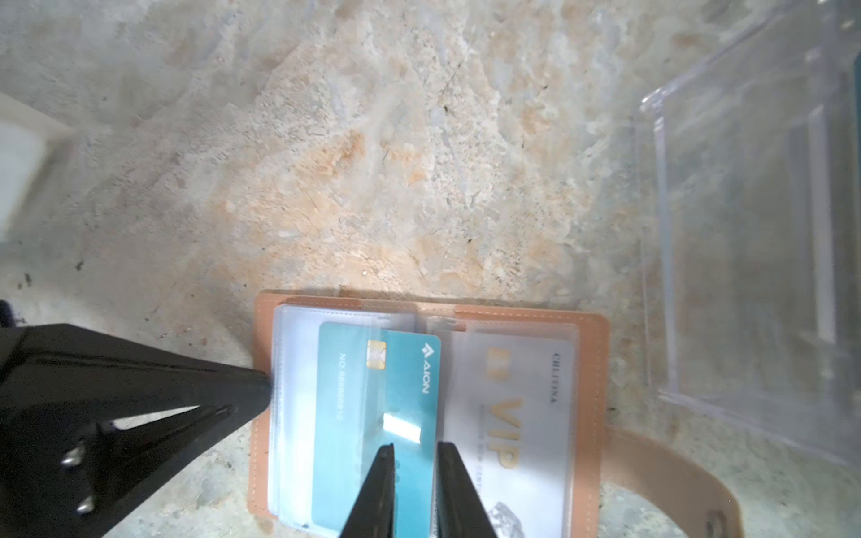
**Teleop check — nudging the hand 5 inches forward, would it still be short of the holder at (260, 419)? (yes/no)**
no

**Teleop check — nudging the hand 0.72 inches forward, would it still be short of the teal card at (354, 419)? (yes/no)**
yes

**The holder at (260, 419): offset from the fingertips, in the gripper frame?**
3.3 inches left, 1.6 inches down and 1.9 inches forward

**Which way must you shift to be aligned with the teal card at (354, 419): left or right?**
left

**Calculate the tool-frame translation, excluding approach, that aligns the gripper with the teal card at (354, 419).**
1.2 inches left and 1.2 inches down

